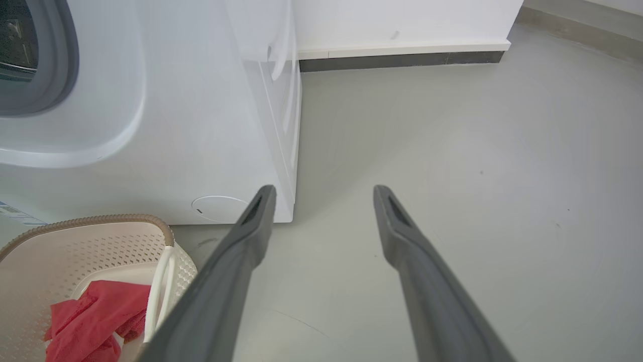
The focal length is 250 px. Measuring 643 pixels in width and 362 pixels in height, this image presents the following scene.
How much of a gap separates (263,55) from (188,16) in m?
0.129

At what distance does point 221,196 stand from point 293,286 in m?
0.211

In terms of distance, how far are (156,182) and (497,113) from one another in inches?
32.95

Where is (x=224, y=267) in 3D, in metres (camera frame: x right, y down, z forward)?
(-0.028, 0.026, 0.072)

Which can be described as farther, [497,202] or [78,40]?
[497,202]

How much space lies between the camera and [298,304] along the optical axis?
0.436 m

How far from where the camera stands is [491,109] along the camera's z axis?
2.281 ft

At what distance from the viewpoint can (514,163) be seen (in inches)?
22.85

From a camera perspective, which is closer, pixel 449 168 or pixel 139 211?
pixel 139 211

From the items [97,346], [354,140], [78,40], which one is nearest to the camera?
[78,40]

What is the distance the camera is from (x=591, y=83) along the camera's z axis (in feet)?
2.421

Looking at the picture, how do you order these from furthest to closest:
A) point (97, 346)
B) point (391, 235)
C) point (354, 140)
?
point (354, 140)
point (97, 346)
point (391, 235)

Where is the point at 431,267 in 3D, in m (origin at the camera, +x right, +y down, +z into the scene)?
(0.032, 0.026, 0.071)

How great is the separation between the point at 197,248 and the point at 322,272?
264 mm

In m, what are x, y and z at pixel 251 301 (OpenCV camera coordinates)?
(-0.126, 0.224, 0.444)

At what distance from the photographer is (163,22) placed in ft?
0.629

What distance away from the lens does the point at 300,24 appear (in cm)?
75.7

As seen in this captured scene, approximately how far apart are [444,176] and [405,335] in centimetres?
35.2

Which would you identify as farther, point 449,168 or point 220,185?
point 449,168

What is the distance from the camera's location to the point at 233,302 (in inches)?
2.66

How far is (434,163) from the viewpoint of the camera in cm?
60.0

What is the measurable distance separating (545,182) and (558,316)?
0.294m

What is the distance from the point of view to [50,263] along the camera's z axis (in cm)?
41.1
